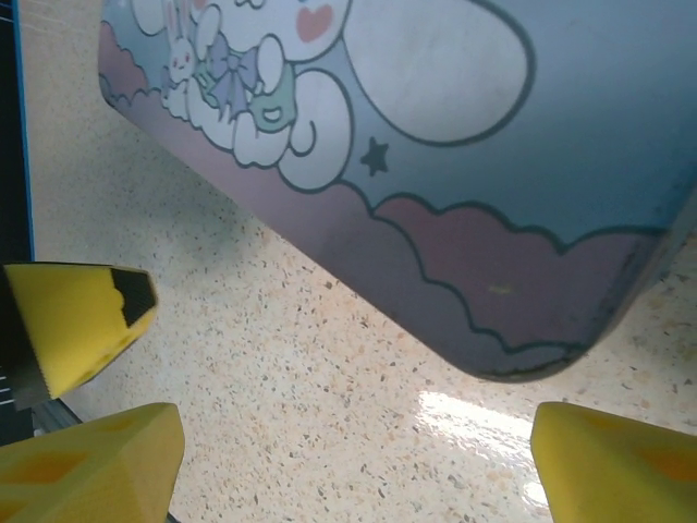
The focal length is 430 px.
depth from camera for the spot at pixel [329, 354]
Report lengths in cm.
Looks like 18.6 cm.
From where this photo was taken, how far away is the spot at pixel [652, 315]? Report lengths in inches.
4.2 in.
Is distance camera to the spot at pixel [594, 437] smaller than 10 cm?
Yes
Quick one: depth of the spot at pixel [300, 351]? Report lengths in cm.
It's roughly 20.0 cm from the lens.
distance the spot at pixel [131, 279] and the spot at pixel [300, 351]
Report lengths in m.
Roughly 0.079 m in a straight line.
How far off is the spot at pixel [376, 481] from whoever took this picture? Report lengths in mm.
Roughly 172 mm.
